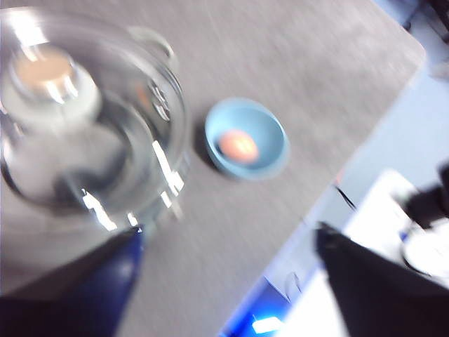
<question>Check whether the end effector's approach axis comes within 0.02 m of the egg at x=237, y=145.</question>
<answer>no</answer>
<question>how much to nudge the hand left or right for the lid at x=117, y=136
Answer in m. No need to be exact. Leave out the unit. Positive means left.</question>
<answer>+0.13</answer>
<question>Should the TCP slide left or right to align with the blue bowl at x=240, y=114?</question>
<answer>right</answer>
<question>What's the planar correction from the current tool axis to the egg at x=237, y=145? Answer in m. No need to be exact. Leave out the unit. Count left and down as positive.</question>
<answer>(-0.01, +0.05)</answer>
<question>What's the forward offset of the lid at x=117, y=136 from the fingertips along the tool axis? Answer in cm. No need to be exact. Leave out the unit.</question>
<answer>25</answer>
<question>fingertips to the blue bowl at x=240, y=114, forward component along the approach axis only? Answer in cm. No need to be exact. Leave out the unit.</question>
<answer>35</answer>
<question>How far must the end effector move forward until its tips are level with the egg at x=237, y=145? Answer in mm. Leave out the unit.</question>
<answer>317</answer>
